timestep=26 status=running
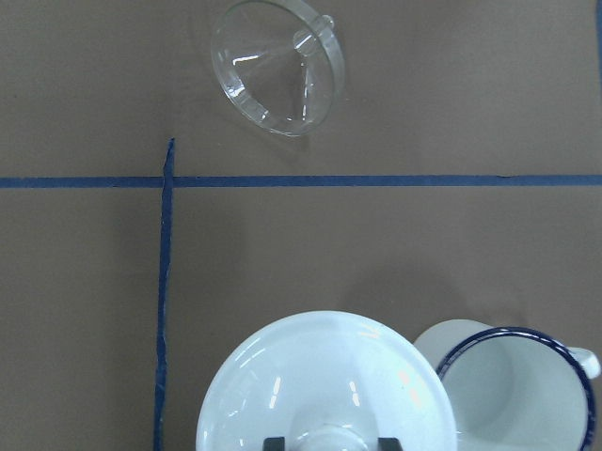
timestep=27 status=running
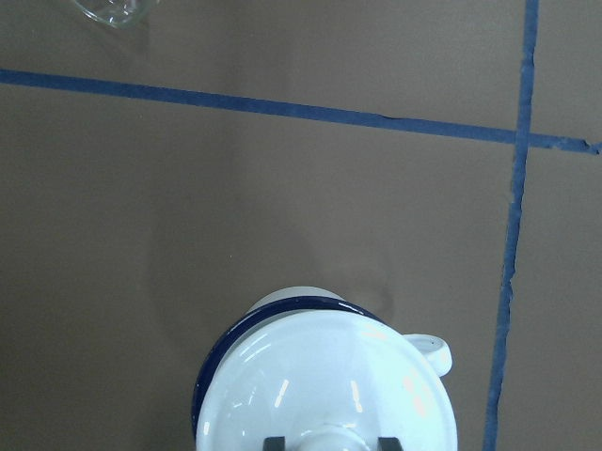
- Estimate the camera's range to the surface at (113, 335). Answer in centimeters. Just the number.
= 30.5
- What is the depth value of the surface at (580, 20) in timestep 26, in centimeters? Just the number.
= 41.5
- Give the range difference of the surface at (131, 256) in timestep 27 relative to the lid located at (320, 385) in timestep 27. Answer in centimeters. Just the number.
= 13.3
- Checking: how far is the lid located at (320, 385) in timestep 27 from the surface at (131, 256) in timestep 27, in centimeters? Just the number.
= 18.8
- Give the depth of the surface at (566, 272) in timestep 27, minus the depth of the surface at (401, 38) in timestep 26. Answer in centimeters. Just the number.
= -10.3
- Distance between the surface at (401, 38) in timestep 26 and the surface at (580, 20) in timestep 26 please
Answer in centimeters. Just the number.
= 17.4
